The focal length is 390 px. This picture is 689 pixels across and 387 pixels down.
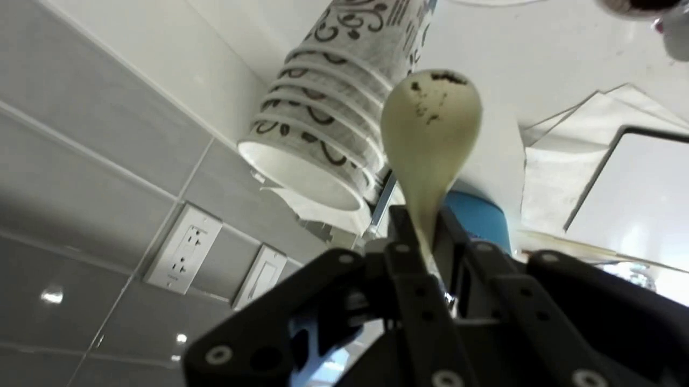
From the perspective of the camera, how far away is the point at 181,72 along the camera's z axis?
480 mm

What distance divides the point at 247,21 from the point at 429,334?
1.474ft

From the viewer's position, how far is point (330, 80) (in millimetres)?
224

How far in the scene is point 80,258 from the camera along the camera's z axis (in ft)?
1.50

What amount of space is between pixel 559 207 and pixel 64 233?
607mm

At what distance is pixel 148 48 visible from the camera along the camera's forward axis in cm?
44.7

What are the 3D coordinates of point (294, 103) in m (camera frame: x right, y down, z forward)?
(-0.030, -0.052, 0.222)

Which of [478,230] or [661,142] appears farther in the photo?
[478,230]

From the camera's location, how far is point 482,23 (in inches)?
12.20

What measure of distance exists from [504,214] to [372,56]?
1.591 feet

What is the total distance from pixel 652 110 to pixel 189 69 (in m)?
0.48

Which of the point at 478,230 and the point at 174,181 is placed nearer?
the point at 174,181

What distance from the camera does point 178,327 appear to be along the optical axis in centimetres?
58.4

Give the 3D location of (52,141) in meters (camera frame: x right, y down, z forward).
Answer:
(-0.306, -0.056, 0.411)

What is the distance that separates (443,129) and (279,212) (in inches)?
21.85

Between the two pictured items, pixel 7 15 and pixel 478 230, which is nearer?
pixel 7 15

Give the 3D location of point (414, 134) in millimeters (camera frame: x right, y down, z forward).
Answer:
(26, -24, 154)

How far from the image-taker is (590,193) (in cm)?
46.1

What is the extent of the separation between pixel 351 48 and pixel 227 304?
529mm

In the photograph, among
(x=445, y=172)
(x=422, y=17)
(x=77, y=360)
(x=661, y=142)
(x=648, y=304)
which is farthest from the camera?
(x=77, y=360)

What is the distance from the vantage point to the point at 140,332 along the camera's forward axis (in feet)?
1.76

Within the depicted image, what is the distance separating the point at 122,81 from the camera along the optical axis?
1.462ft

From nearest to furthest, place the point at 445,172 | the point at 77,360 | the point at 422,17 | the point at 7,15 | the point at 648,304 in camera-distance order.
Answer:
the point at 648,304 < the point at 445,172 < the point at 422,17 < the point at 7,15 < the point at 77,360
